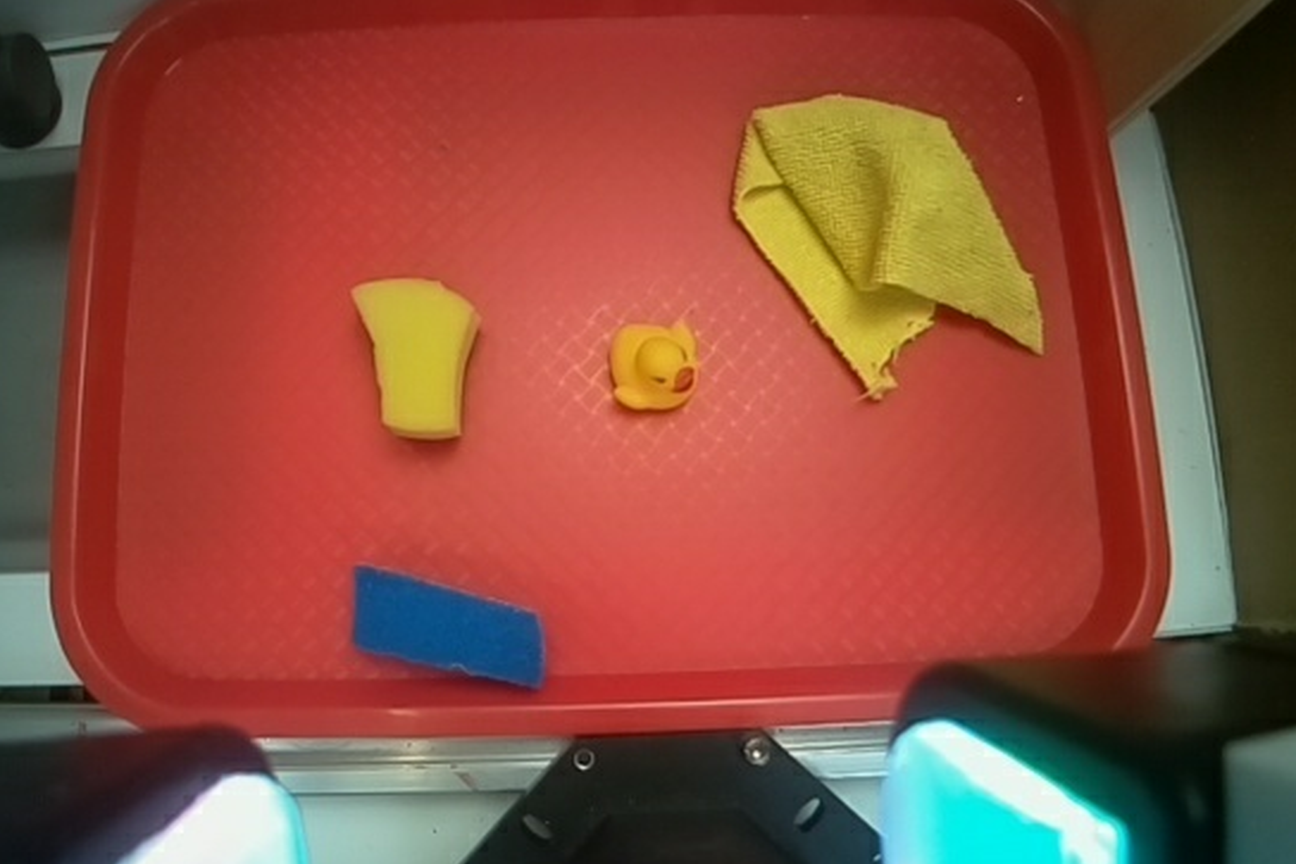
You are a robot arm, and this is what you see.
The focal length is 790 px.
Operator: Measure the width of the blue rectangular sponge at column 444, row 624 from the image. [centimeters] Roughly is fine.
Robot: 3 cm
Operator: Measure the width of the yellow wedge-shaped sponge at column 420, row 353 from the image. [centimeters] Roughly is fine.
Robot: 3 cm
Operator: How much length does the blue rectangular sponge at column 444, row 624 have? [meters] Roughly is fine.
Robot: 0.07 m
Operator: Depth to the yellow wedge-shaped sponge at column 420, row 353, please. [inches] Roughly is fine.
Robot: 11 in
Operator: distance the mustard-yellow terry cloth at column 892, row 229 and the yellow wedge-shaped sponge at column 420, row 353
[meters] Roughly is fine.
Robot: 0.17 m
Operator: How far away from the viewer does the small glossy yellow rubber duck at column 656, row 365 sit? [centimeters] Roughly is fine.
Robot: 28 cm
